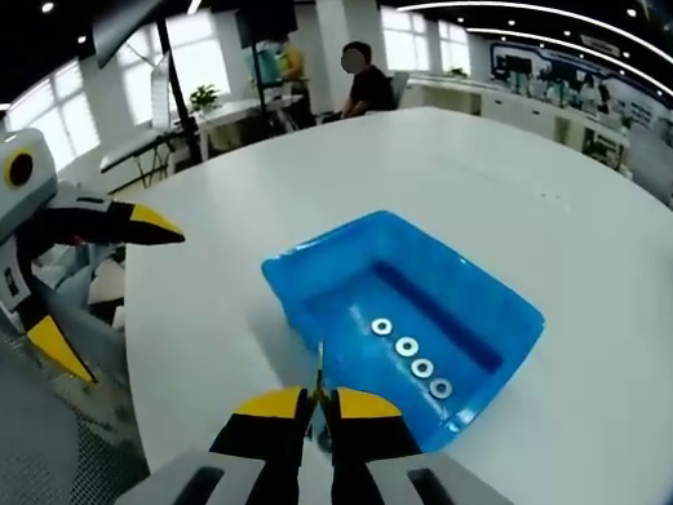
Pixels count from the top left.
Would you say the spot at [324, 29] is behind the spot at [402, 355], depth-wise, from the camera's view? Yes
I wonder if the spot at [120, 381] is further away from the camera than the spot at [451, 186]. No
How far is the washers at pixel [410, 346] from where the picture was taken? About 0.189 m.
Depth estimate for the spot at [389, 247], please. Depth: 0.246 m.
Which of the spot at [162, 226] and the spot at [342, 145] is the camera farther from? The spot at [342, 145] is deeper.
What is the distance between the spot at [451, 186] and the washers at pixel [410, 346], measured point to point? That's roughly 0.295 m.
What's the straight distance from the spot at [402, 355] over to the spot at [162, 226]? Around 0.201 m.
